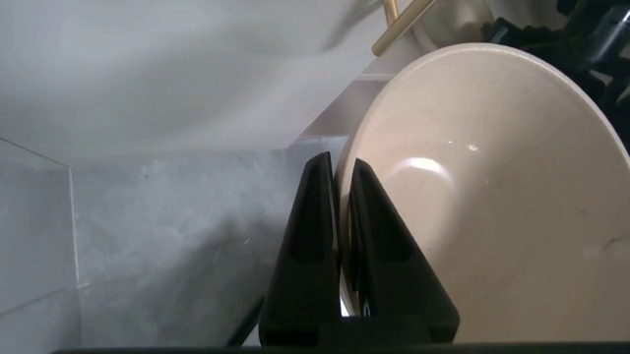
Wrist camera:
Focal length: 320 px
the spot at <506, 120> distance from viewpoint (cm): 15.5
the spot at <275, 18> z-depth (cm): 19.9
closer one (the spot at <186, 46>, the spot at <303, 121>): spot at <186, 46>
sensor-to-spot at <194, 255> distance (cm): 68.0
depth to the spot at <174, 269> (cm): 66.5
range to the spot at <418, 129> (cm): 15.7
